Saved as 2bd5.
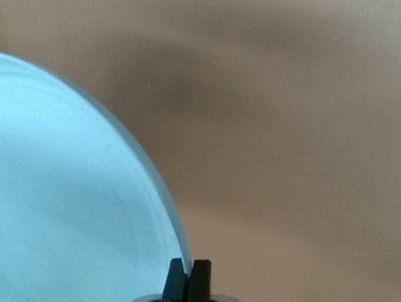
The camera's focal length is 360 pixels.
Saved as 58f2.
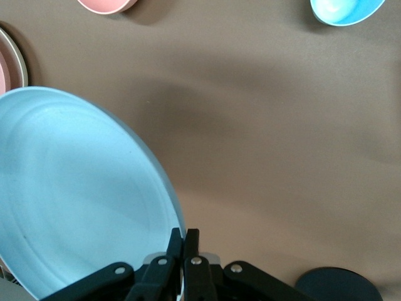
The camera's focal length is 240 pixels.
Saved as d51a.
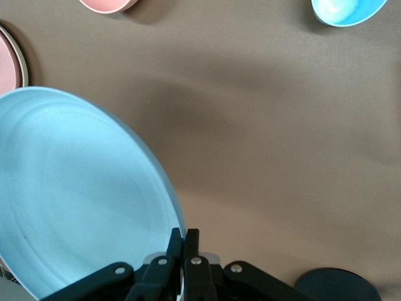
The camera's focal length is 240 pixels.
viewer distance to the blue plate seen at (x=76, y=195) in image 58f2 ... 7.9 in
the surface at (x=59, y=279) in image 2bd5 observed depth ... 8.6 in
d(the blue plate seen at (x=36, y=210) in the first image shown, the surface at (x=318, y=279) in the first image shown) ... 15.3 in
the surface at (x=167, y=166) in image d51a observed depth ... 19.5 in
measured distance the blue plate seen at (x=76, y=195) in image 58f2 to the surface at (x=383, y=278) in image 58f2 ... 21.1 in
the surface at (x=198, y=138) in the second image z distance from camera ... 17.9 in
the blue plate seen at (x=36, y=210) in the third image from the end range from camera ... 8.3 in
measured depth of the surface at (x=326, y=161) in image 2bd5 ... 16.2 in
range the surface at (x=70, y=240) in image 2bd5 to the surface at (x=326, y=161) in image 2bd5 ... 12.0 in
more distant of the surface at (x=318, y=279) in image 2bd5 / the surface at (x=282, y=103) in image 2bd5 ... The surface at (x=318, y=279) in image 2bd5
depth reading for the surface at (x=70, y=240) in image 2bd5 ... 8.2 in
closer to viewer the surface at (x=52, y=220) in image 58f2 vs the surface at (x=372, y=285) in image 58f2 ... The surface at (x=52, y=220) in image 58f2
